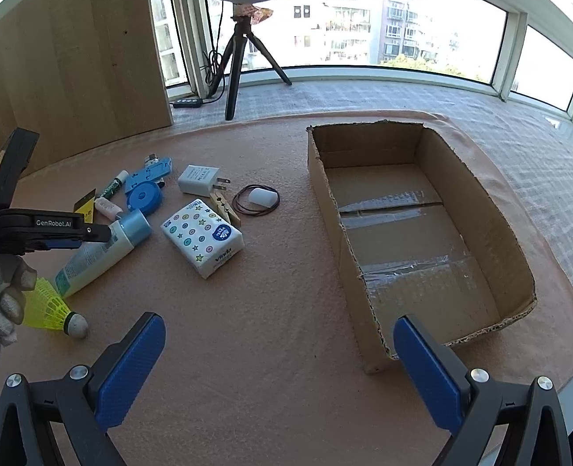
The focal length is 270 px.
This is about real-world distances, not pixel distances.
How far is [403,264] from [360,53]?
57.2 cm

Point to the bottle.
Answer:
(101,253)

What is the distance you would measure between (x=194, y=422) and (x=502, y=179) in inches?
20.41

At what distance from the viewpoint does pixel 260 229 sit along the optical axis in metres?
0.293

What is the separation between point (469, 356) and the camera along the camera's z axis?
19.3cm

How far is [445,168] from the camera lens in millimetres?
290

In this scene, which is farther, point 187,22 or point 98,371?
point 187,22

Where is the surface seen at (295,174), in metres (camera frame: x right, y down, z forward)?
(0.012, -0.076, 0.346)

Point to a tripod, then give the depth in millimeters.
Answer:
(237, 63), 409 millimeters

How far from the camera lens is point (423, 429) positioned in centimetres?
15.9

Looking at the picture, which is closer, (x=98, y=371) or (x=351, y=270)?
(x=98, y=371)

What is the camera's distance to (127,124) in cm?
43.3

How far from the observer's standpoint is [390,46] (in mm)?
541

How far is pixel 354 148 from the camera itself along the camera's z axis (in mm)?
326

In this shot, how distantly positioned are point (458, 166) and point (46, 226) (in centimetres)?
41.7

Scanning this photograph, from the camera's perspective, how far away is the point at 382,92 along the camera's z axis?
1.730 feet

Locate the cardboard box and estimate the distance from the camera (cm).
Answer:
(400,231), 28.0 cm

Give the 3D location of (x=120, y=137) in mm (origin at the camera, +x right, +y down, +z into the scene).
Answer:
(-331, -192, 447)

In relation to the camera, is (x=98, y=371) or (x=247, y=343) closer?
(x=98, y=371)

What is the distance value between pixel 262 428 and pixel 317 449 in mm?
47
